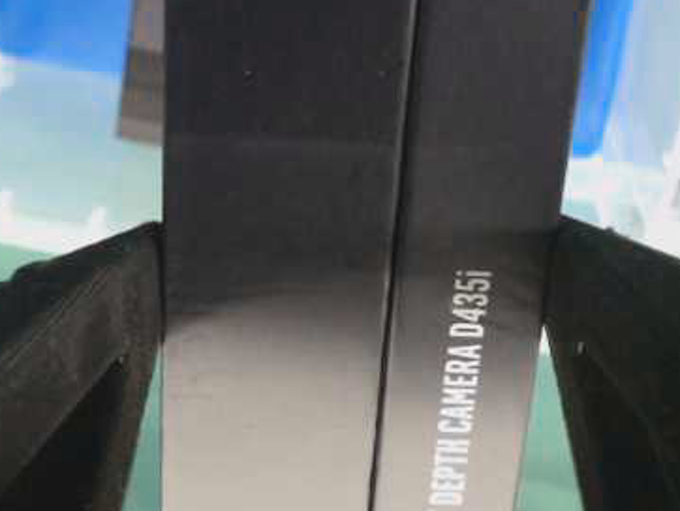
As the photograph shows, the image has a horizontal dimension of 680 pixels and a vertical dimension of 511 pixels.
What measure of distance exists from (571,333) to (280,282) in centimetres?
3.7

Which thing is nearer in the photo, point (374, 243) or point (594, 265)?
point (594, 265)

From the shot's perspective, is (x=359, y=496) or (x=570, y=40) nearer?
(x=570, y=40)

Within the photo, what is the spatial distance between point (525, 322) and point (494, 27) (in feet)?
0.131

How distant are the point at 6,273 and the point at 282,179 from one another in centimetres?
43.4

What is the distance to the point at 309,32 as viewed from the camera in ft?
0.453

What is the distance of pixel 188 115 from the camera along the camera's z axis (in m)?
0.141

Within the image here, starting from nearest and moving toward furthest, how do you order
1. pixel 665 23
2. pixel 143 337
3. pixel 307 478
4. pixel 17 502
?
pixel 17 502 < pixel 143 337 < pixel 307 478 < pixel 665 23

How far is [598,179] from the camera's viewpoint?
45.3 centimetres

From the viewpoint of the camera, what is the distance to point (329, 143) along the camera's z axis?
145 millimetres

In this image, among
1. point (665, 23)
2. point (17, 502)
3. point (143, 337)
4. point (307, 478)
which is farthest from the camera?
point (665, 23)

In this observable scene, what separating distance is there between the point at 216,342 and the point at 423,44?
0.155 feet

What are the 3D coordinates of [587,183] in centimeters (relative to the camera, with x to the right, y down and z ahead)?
(9.3, -2.7, 45.8)

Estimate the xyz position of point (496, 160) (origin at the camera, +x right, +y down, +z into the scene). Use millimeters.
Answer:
(19, -12, 148)

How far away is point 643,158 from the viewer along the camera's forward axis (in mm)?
372

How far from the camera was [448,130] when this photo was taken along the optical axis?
14.6 centimetres

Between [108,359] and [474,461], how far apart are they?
0.062 metres

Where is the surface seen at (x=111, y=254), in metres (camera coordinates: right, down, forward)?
(-0.025, 0.000, 0.137)

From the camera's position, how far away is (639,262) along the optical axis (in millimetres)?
131

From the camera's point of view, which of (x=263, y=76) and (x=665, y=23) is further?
(x=665, y=23)

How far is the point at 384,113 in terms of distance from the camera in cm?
14.4

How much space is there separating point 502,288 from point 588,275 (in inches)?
0.97

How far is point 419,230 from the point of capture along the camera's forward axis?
0.152 m
